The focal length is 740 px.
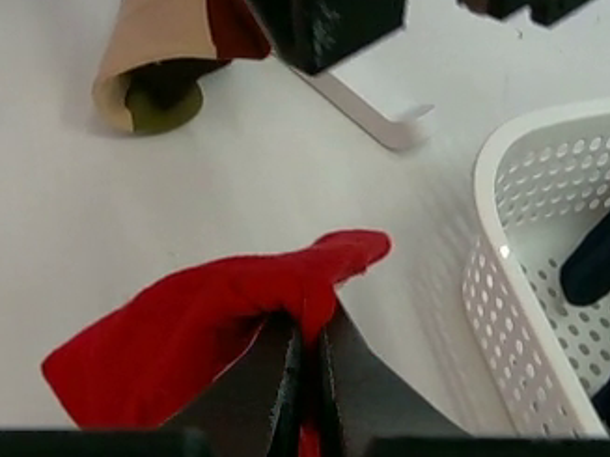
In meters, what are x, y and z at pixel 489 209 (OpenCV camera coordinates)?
(0.081, -0.008, 0.319)

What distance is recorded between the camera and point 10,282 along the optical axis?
35.2 centimetres

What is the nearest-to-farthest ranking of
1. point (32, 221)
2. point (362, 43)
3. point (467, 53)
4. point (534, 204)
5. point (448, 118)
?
point (362, 43) → point (32, 221) → point (534, 204) → point (448, 118) → point (467, 53)

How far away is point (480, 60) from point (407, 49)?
0.179 ft

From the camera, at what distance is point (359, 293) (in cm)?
38.5

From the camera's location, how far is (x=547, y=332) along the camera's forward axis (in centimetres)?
28.4

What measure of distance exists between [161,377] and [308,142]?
30.4 cm

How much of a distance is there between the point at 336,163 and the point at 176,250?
0.376 ft

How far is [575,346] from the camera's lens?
1.260ft

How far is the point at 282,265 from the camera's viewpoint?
130mm

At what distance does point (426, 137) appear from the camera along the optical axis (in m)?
0.441

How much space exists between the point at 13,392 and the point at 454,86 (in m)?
0.338

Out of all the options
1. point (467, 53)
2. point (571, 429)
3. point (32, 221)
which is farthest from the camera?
point (467, 53)

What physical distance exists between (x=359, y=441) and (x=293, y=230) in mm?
327

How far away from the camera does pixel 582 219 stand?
43.1cm

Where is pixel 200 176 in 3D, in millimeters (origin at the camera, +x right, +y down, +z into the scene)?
(-58, -29, 413)

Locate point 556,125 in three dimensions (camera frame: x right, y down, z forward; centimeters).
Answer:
(12.6, -5.1, 36.3)

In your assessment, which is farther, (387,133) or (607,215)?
(387,133)

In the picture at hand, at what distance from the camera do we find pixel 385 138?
44.9cm

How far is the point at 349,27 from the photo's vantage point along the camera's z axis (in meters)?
0.119

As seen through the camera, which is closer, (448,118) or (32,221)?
(32,221)

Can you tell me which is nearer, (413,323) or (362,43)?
(362,43)

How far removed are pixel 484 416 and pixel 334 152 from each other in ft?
0.586
